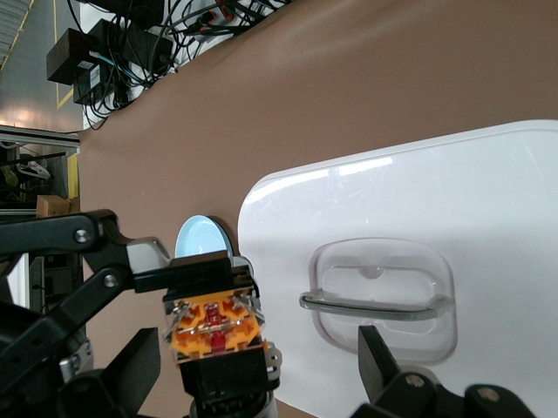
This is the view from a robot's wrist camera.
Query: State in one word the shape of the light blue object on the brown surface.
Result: Round
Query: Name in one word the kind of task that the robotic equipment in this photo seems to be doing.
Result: Manipulation
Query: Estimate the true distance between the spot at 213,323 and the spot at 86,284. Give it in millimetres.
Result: 59mm
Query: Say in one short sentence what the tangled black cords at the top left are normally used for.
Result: They are normally used to carry power or data between devices.
